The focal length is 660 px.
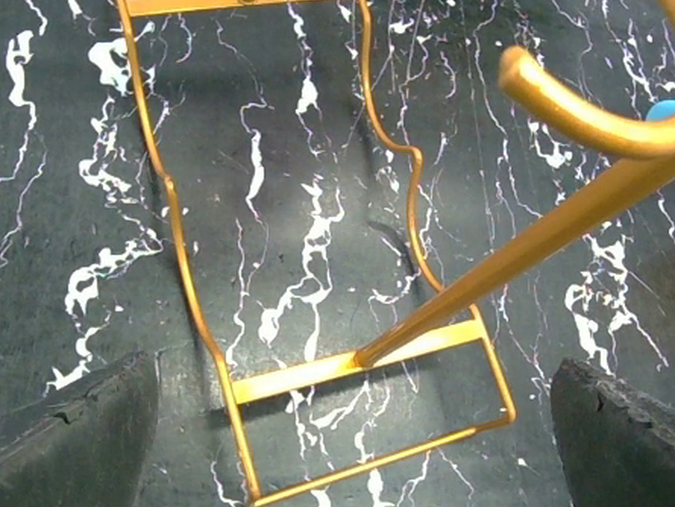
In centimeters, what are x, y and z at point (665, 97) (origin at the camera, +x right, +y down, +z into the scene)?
(27.7, -13.1, 54.7)

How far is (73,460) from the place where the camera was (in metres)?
0.106

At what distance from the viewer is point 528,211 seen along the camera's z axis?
468 millimetres

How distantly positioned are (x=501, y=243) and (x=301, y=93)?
0.560 feet

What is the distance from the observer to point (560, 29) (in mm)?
541

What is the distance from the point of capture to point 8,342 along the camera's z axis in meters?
0.350

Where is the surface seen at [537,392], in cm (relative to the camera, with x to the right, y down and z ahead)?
(13.1, 9.1, 41.9)

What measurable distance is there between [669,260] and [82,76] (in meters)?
0.430

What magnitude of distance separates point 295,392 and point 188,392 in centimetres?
6.0

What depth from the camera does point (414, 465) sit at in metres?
0.382

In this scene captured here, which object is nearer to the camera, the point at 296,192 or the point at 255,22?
the point at 296,192

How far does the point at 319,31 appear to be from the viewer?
0.474 metres

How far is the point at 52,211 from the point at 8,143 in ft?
0.160

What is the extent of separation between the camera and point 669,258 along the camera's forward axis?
488mm

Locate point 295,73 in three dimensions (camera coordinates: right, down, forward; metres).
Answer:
(-0.028, -0.122, 0.457)

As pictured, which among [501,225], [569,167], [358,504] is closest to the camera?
[358,504]

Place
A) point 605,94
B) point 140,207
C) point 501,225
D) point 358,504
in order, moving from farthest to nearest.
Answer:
point 605,94 > point 501,225 > point 140,207 > point 358,504

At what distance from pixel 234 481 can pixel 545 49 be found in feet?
1.324

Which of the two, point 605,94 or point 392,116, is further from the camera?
point 605,94

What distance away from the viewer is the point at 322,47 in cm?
47.0

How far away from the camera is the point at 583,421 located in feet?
0.406

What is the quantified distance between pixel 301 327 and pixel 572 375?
272 millimetres

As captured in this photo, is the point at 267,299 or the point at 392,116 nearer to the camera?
the point at 267,299
